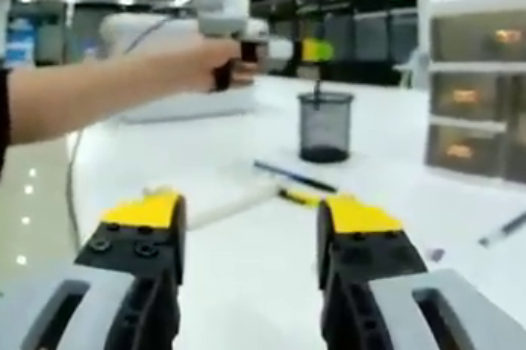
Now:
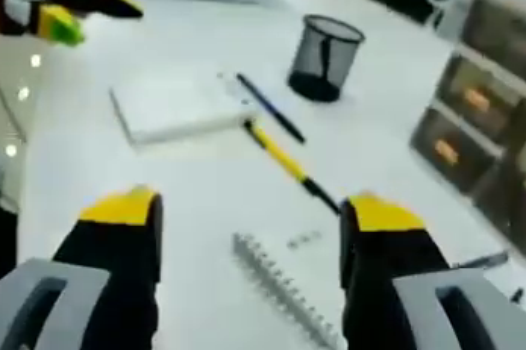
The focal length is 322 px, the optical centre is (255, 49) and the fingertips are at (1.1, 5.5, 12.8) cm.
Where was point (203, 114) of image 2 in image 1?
[241, 191]
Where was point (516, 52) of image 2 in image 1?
[481, 44]
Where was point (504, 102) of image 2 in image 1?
[487, 85]
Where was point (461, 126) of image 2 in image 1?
[462, 125]
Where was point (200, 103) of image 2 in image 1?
[233, 187]
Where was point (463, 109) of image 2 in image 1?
[458, 112]
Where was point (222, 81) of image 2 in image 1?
[243, 169]
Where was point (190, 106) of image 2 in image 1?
[226, 189]
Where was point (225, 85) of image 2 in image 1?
[248, 171]
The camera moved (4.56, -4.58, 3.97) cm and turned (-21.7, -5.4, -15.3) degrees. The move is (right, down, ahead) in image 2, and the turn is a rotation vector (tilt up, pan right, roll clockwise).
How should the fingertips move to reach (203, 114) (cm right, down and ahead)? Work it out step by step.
Match in image 1: (241, 191)
Lens distortion: too large to triangulate
Estimated depth: about 31.3 cm
Right of the camera: about -5.2 cm
Down from the camera: about 6.5 cm
Offset = (right, down, depth) - fingertips = (-5.2, 6.5, 31.3) - (1.1, 5.5, 12.8) = (-6.3, 1.0, 18.5) cm
Between the fingers? no
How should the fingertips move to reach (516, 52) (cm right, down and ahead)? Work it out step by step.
Match in image 1: (481, 44)
Lens distortion: too large to triangulate
Estimated depth: about 23.7 cm
Right of the camera: about 25.3 cm
Down from the camera: about 0.3 cm
Offset = (right, down, depth) - fingertips = (25.3, 0.3, 23.7) - (1.1, 5.5, 12.8) = (24.2, -5.2, 10.9) cm
Between the fingers? no
